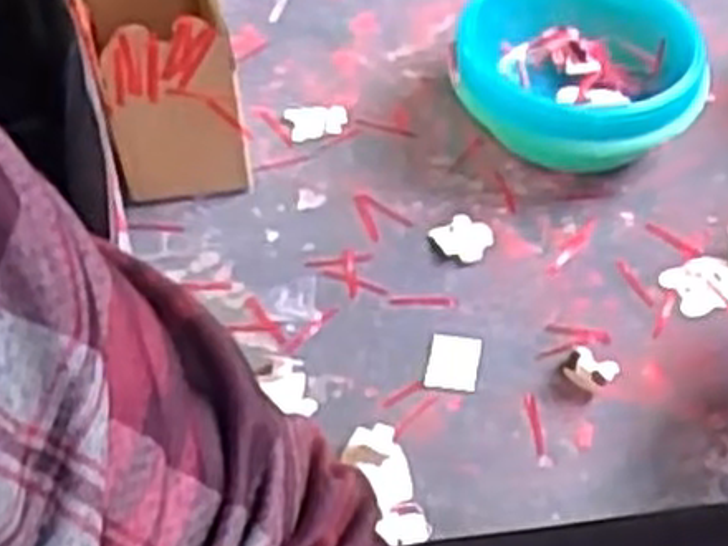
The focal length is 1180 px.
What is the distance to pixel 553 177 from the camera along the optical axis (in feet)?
3.602

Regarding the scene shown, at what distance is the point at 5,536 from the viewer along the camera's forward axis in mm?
214

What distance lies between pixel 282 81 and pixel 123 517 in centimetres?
101.5

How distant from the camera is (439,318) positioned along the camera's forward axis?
99.6 cm

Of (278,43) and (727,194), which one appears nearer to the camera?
(727,194)

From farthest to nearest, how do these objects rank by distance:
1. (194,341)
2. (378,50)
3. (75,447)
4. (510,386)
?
(378,50) → (510,386) → (194,341) → (75,447)

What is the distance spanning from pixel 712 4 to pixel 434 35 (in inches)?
12.87

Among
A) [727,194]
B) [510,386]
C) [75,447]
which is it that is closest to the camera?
[75,447]

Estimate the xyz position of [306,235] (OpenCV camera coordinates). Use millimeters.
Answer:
(-49, -33, 1073)

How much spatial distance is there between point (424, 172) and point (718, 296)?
29.8 centimetres

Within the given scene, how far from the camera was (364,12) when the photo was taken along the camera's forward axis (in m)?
1.283

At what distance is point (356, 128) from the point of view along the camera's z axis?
1.168m

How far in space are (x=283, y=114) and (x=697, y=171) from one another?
40.8 centimetres

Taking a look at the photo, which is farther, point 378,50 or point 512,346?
point 378,50

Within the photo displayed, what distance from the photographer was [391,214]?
1.089 meters

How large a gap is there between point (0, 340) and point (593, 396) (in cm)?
77.6

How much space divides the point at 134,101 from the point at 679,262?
1.609 feet

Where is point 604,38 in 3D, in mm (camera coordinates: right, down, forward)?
(233, -227, 1134)

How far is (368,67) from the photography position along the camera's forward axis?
1229mm

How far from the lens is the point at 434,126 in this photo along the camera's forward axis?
3.702 feet

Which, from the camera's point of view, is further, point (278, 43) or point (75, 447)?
point (278, 43)

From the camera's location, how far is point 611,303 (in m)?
1.007

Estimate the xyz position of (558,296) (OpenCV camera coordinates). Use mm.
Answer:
(168, 20, 1010)
